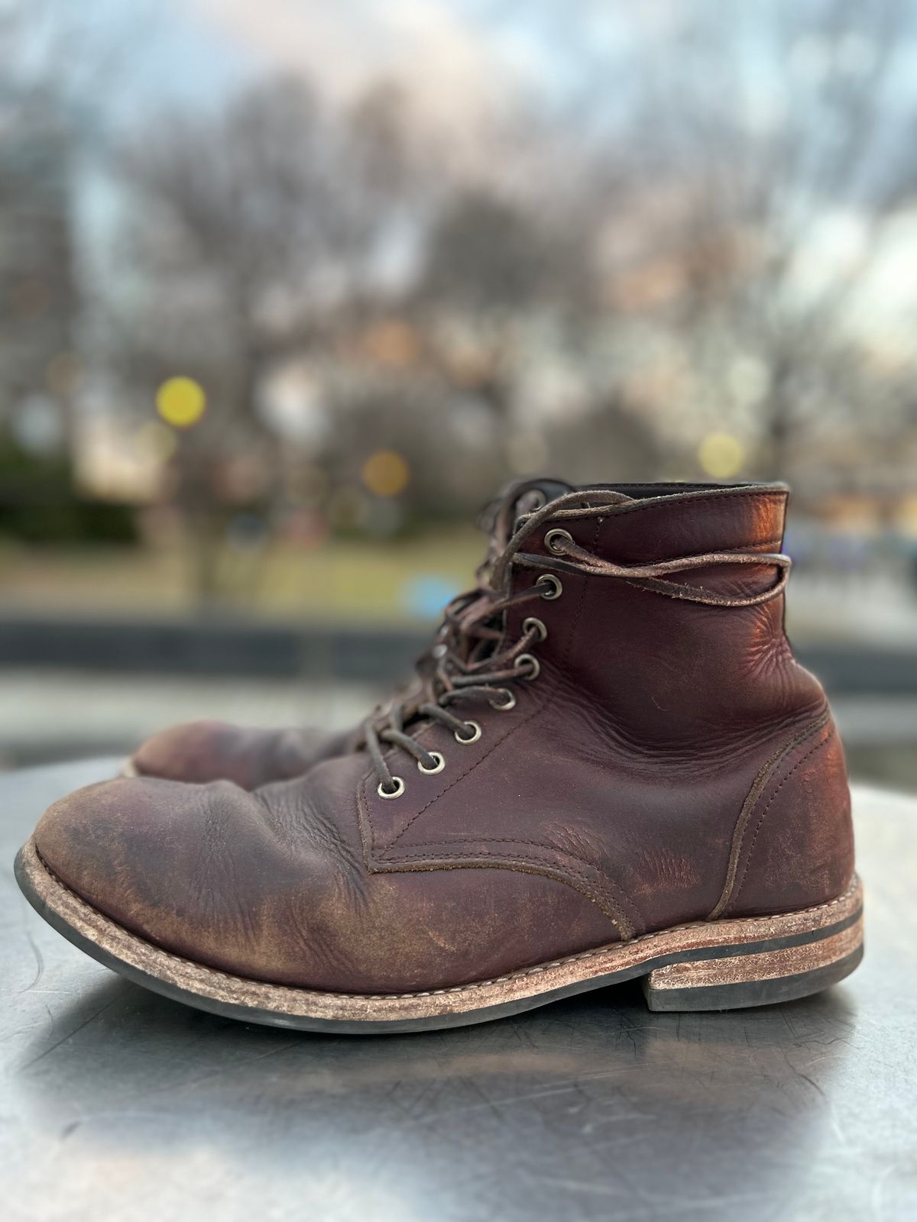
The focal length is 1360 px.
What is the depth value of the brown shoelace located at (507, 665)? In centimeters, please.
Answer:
51.2 cm
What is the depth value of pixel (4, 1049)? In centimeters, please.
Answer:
44.4 cm
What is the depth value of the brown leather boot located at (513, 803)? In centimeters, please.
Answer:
48.4 cm
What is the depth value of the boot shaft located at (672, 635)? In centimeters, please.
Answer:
48.8 cm
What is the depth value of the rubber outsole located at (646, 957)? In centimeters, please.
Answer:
48.7 cm
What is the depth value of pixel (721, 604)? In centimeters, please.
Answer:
48.6 cm
